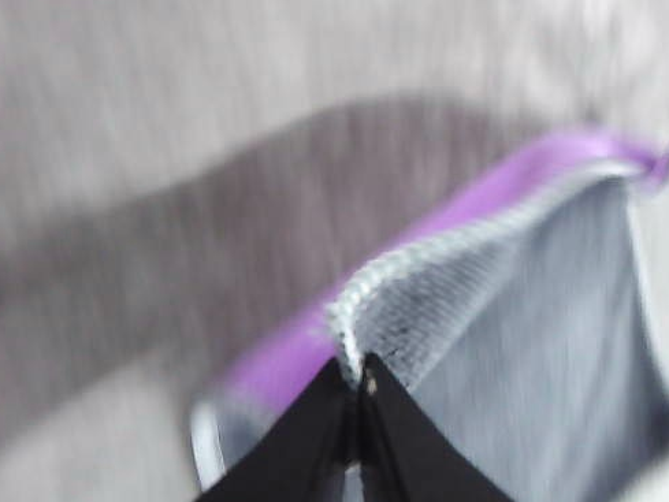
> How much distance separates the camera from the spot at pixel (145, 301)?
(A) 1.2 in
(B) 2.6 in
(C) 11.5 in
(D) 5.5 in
D
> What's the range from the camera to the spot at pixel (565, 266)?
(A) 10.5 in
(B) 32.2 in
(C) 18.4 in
A
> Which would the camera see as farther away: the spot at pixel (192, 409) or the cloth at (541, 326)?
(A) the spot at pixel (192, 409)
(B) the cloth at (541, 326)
B
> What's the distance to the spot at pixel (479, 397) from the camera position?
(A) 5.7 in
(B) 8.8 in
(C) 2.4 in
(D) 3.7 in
B
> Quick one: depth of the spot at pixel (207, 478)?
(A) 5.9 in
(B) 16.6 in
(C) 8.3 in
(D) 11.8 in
A
